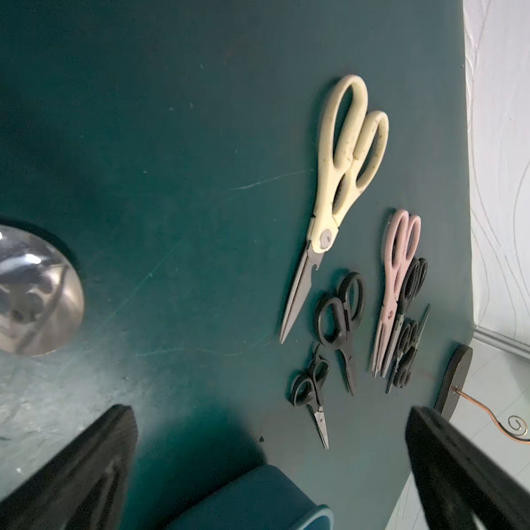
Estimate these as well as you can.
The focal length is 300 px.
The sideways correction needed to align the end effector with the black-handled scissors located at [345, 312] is 7.1 centimeters to the right.
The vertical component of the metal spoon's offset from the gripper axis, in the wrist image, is 3.2 centimeters up.
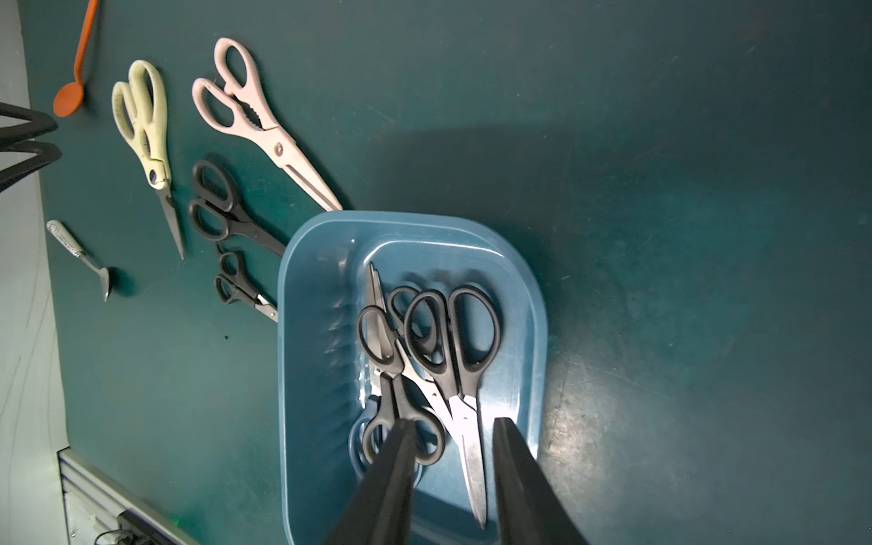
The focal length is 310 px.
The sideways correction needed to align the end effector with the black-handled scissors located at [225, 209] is 21.3 centimeters to the left.
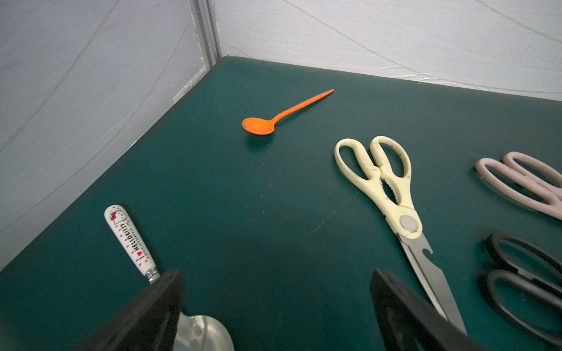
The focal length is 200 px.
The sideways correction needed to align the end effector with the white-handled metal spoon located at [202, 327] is 4.8 centimeters to the left.
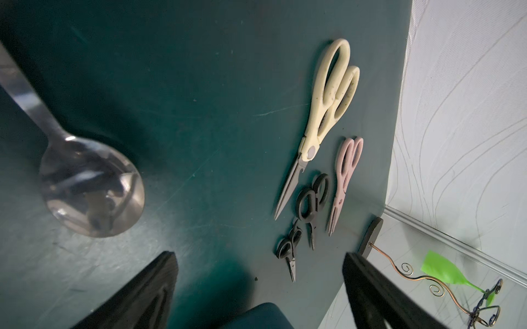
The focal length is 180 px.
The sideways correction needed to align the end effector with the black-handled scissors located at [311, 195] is 7.0 centimeters to the right.
